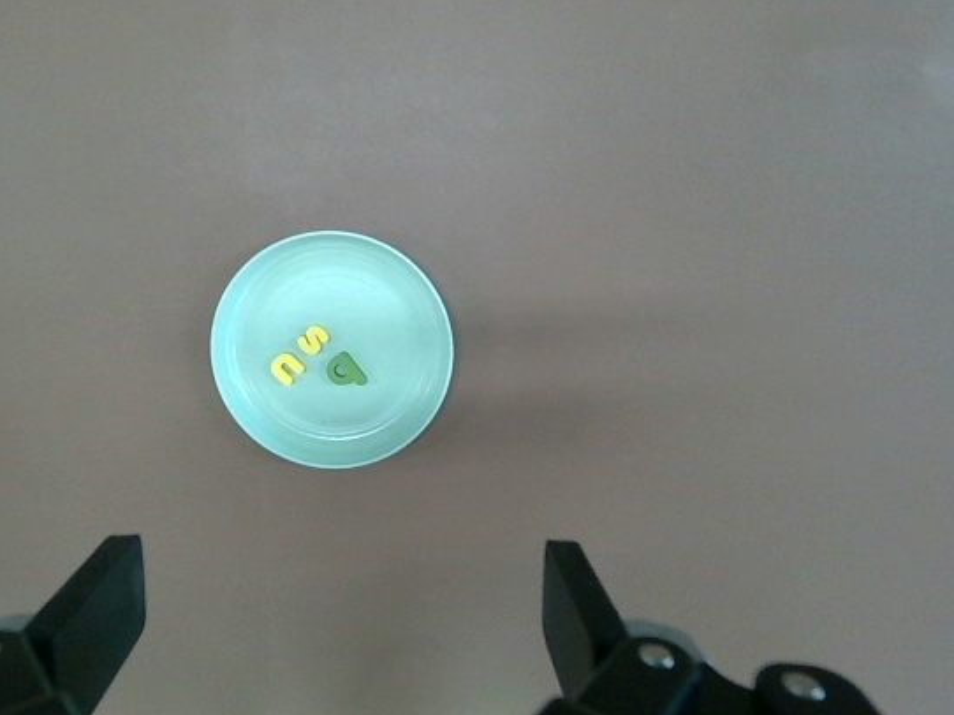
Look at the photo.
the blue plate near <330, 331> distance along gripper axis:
41 cm
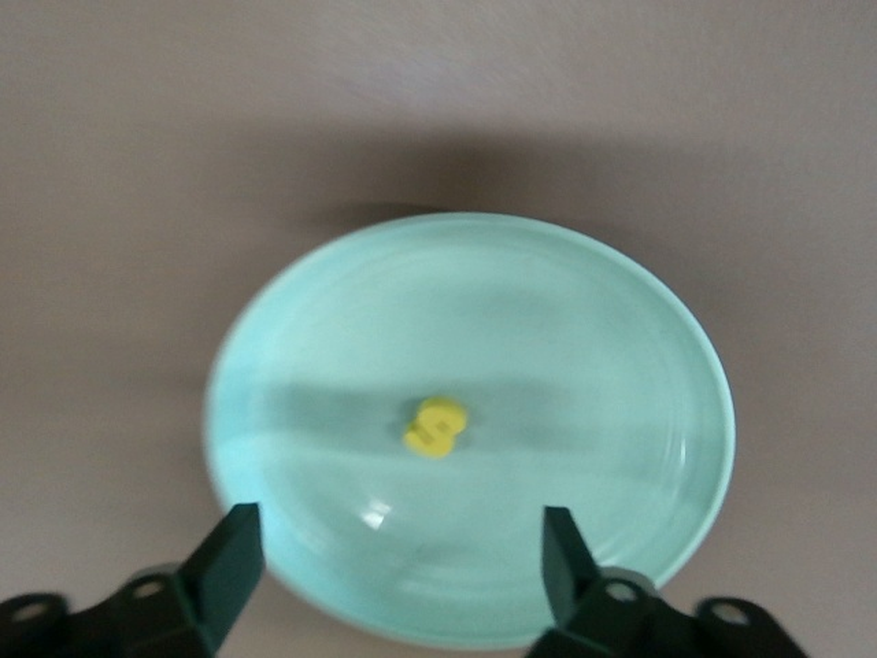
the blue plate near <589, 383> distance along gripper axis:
5 cm
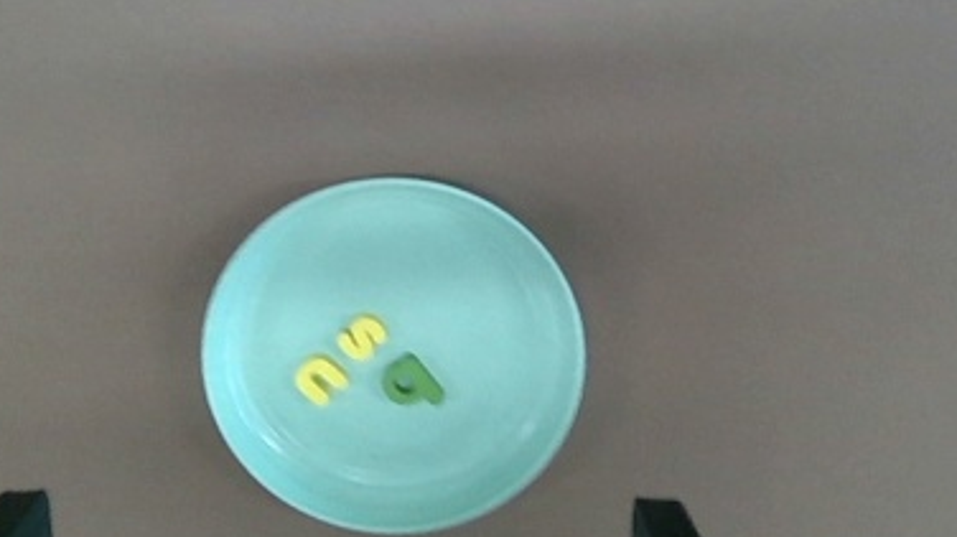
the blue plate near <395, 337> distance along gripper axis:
36 cm
